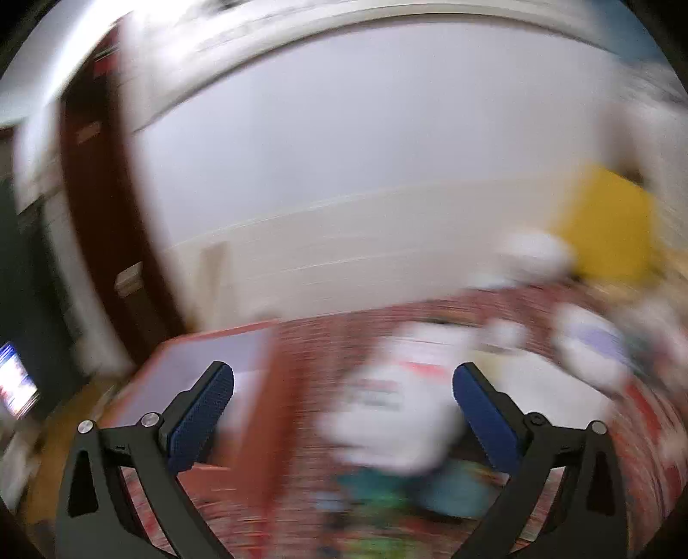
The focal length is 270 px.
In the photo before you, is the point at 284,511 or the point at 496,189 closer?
the point at 284,511

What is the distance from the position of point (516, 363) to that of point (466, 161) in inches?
18.66

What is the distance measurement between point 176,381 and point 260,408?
1.039 ft

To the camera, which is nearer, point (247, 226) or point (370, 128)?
point (370, 128)

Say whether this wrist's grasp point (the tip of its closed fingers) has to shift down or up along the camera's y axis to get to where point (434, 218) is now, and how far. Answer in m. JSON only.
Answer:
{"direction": "up", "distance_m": 0.208}

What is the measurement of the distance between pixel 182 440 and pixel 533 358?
1.397ft

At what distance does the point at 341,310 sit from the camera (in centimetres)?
72.8

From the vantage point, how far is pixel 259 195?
0.632 meters

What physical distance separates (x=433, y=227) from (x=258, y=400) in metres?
0.538

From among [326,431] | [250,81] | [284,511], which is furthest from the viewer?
[250,81]

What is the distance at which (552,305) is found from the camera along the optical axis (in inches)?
19.13

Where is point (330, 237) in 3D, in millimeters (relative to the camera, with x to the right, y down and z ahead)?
(-30, -129, 656)

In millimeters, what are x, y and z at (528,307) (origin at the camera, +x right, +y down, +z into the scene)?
(437, 44, 513)

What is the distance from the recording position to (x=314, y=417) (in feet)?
1.335

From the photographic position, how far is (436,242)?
2.060 ft

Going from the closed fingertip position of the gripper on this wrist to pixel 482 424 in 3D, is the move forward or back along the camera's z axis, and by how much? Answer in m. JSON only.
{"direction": "back", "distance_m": 0.051}

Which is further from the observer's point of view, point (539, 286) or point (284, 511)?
point (539, 286)

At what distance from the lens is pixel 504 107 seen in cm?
46.0

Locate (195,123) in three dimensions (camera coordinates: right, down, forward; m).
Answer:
(-0.411, -0.464, 0.556)

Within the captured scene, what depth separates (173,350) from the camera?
1.757ft

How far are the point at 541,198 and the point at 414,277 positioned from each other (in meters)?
0.430

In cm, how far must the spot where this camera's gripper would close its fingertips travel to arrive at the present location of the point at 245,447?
24.0

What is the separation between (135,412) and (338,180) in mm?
679

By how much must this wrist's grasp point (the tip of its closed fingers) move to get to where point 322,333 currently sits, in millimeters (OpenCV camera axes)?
(-52, 75, 535)

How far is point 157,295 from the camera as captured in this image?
84.2cm

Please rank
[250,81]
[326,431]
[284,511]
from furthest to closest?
[250,81]
[326,431]
[284,511]

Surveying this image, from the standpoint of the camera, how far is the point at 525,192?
1.779 feet
